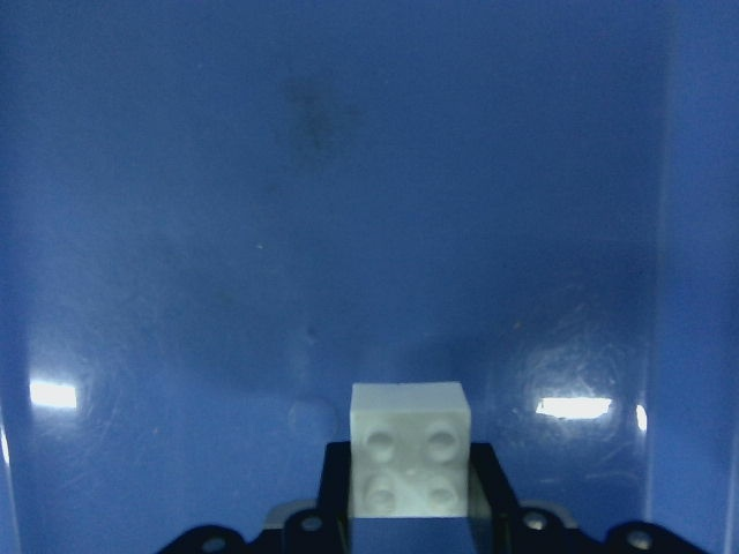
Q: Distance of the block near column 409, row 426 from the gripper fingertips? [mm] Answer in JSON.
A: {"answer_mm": 29}
